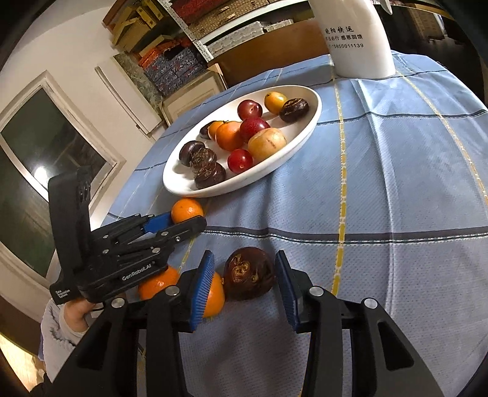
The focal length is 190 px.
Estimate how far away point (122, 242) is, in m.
0.171
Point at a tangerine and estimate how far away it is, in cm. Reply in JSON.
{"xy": [187, 209], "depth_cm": 19.1}
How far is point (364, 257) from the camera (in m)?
0.108
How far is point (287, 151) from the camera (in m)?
0.160
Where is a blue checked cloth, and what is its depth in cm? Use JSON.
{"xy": [381, 198], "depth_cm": 12.3}
